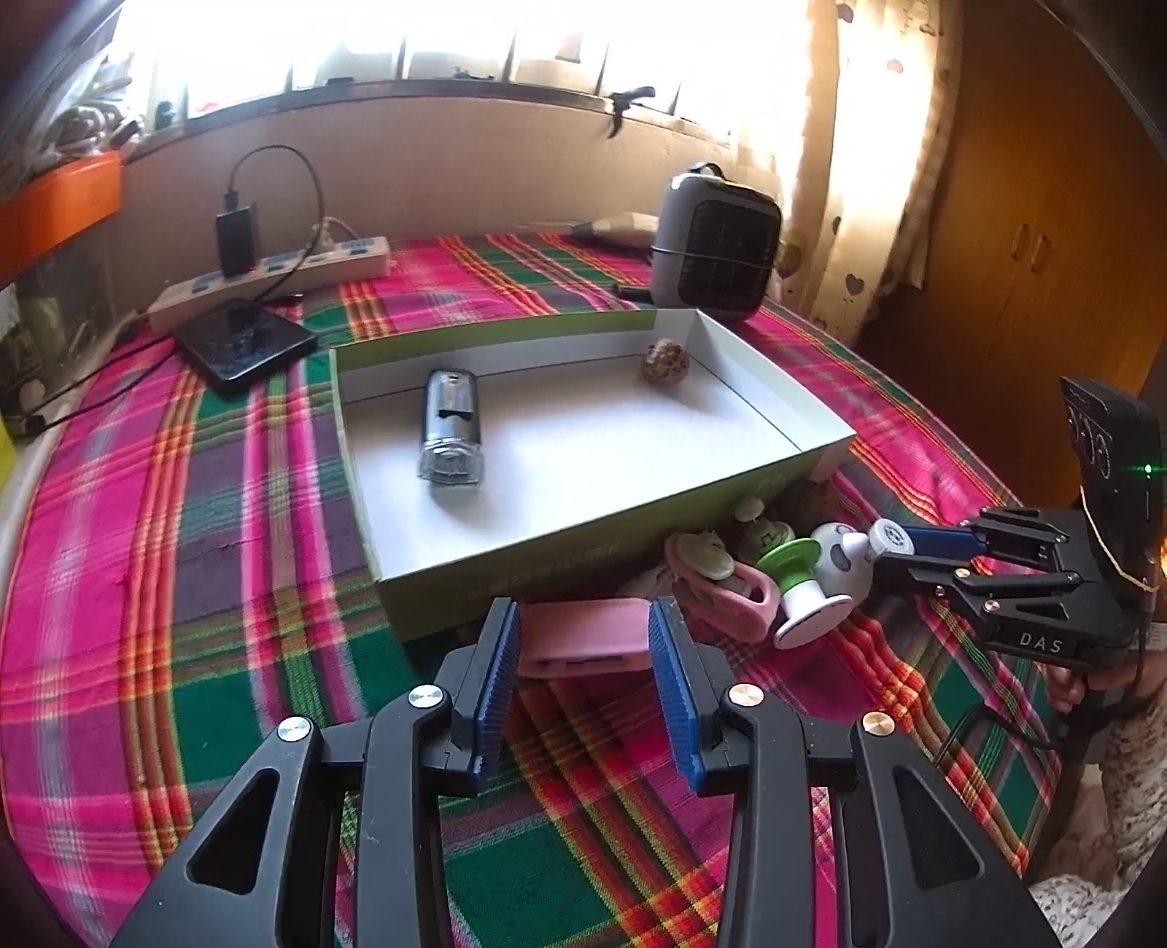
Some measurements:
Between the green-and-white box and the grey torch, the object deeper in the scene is the green-and-white box.
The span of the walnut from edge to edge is 2.7cm.
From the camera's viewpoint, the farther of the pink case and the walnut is the walnut.
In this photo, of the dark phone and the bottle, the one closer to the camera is the bottle.
